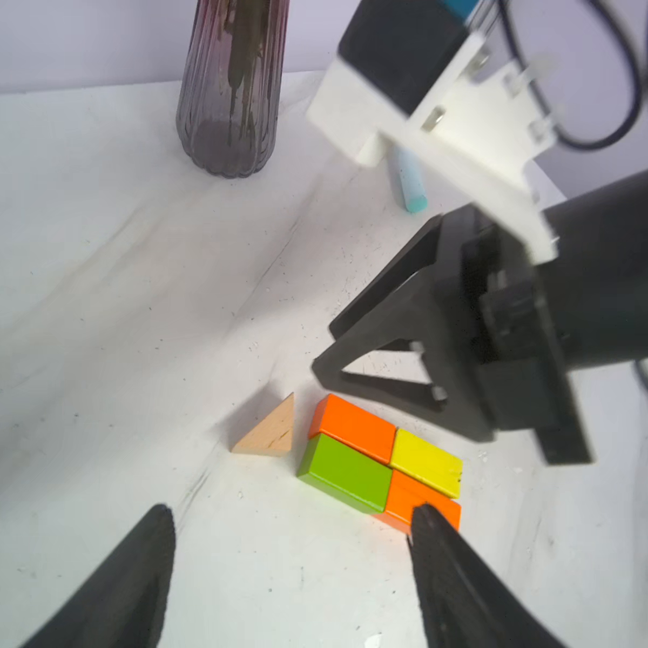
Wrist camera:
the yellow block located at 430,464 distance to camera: 11 inches
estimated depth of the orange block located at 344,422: 11 inches
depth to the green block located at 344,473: 10 inches
